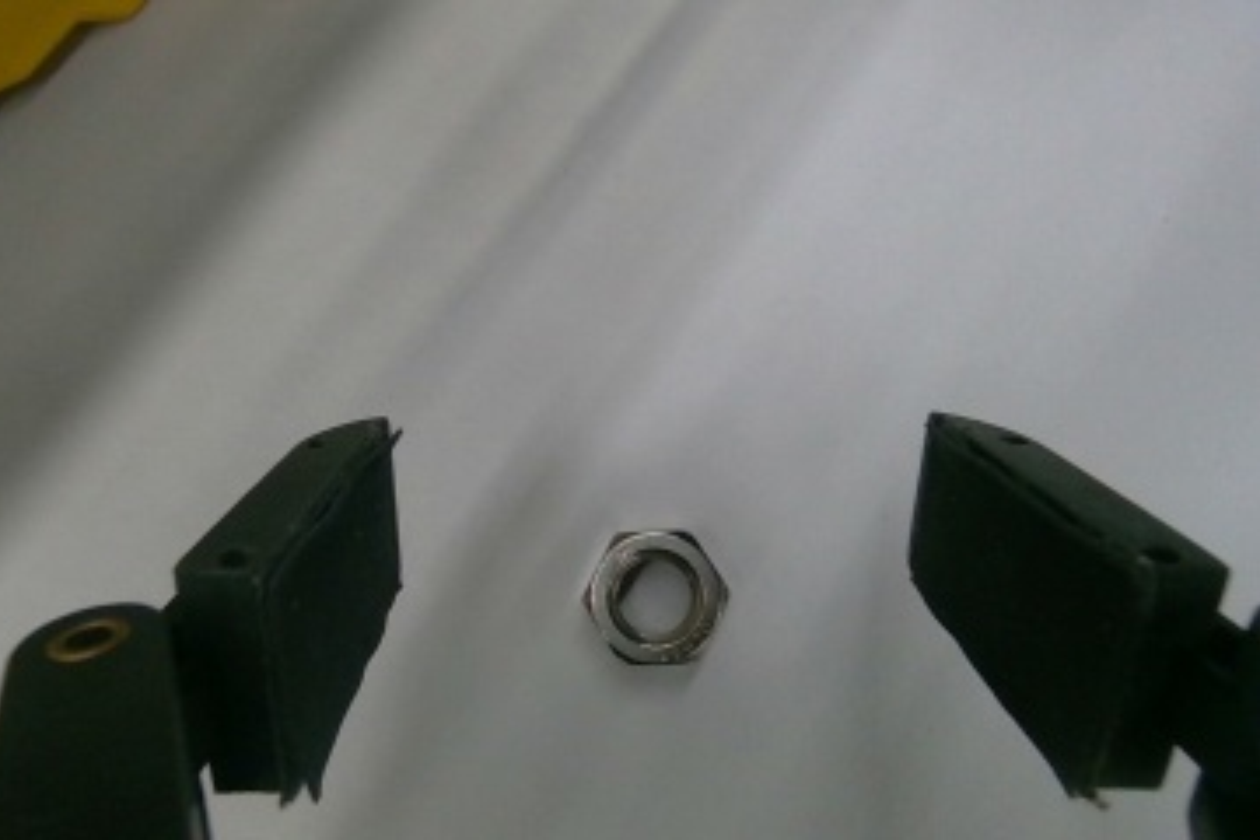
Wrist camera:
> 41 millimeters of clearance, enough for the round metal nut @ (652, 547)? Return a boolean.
True
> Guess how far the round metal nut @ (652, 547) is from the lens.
About 125 millimeters.
